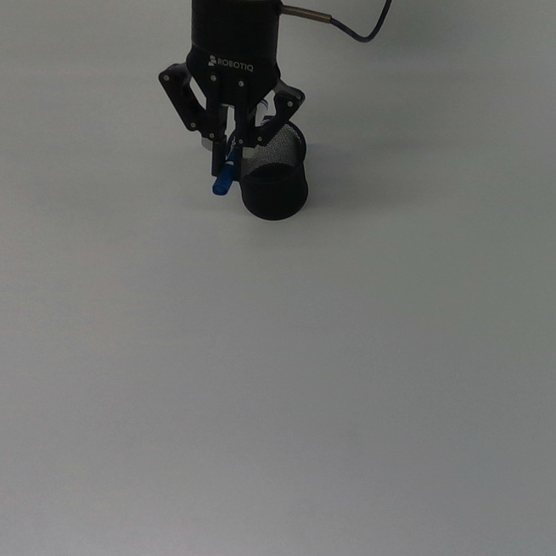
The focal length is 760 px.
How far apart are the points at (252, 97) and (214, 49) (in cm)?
5.9
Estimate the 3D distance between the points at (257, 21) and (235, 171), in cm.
15.1
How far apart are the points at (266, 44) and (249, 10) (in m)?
0.036
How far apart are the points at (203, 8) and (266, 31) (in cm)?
5.4
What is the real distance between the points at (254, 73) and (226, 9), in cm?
6.6
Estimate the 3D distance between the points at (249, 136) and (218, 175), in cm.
5.5
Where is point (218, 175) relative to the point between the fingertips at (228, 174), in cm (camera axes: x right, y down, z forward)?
-0.8, 0.2, -0.8
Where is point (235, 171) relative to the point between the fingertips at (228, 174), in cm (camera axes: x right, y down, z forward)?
1.0, -0.2, -1.5
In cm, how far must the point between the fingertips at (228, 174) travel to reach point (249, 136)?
5.5
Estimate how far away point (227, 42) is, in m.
0.631
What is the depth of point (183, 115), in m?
0.698
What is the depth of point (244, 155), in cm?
71.6
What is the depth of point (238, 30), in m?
0.626
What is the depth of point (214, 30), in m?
0.628
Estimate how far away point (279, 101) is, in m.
0.683
